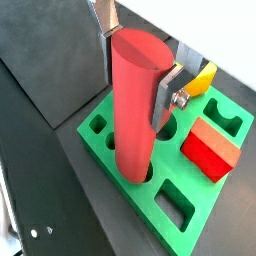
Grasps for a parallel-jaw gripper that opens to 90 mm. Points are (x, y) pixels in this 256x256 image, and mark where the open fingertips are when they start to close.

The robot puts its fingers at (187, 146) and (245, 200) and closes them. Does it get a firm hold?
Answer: No

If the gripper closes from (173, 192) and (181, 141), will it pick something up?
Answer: No

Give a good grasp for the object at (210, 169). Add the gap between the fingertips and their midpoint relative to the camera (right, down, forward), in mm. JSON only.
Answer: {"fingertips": [[183, 130], [231, 177]], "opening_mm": 81, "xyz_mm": [122, 27, 235]}

